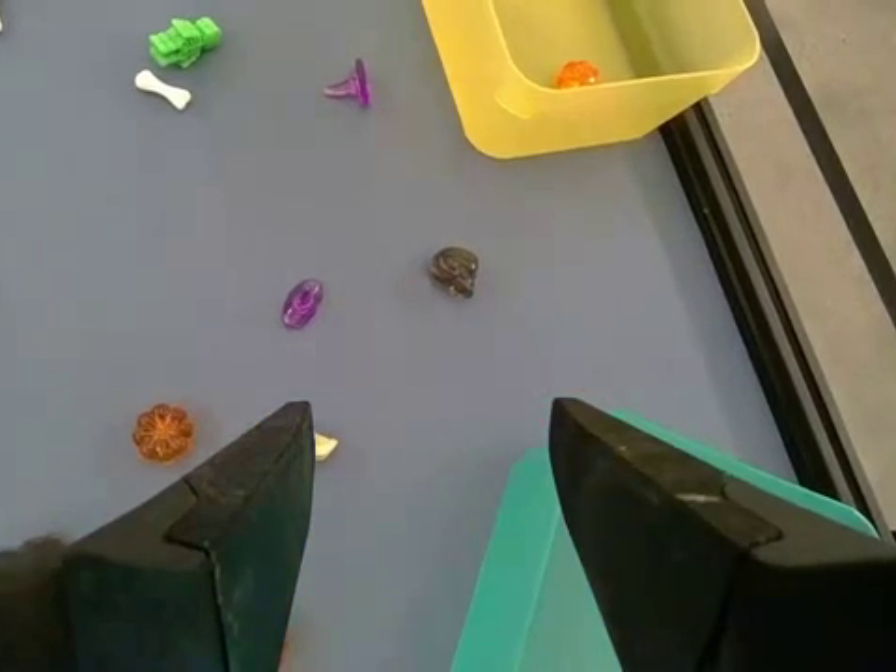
- To set a cup at the far left of the pair in the image, next to which object should it go, the white bone or the dark skull?
- the white bone
- Once the picture is rotated 180 degrees, which would have the larger top-origin y pixel value, the dark skull or the orange pumpkin?
- the dark skull
- For a vector drawn from the white bone to the dark skull in image coordinates, does its horizontal component point left or right?
- right
- Reading the photo row by row from the top, which of the dark skull or the orange pumpkin would you reach first?
- the dark skull
